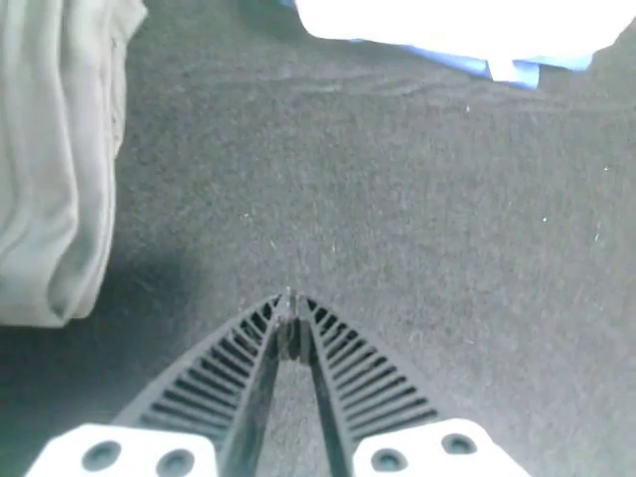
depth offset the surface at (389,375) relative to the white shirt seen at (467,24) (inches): -3.6
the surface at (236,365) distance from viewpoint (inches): 3.9
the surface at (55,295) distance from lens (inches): 5.9
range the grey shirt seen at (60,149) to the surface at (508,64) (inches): 8.1
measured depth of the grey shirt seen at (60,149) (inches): 5.7
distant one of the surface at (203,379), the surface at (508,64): surface at (508,64)
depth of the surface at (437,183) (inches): 8.3
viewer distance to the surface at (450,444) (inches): 3.0
